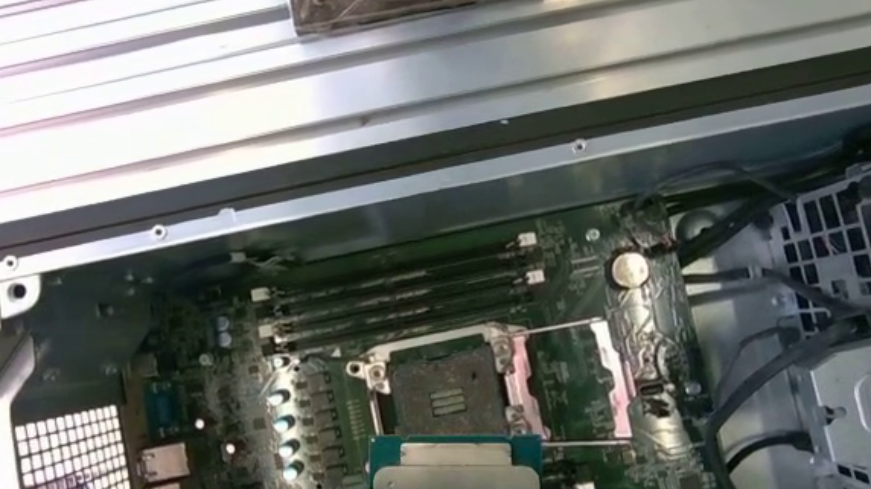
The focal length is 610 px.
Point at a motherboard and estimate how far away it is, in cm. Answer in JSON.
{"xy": [542, 326], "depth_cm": 33.6}
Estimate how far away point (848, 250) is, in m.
0.291
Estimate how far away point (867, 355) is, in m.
0.252
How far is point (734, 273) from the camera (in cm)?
35.2
